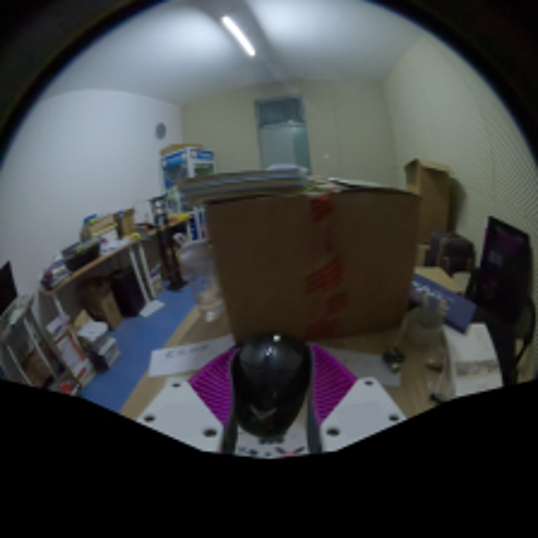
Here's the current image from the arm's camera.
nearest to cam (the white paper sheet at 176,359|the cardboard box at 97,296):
The white paper sheet
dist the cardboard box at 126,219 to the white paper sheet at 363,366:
2.67 m
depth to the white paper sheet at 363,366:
0.35 m
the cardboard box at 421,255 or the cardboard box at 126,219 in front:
The cardboard box at 421,255
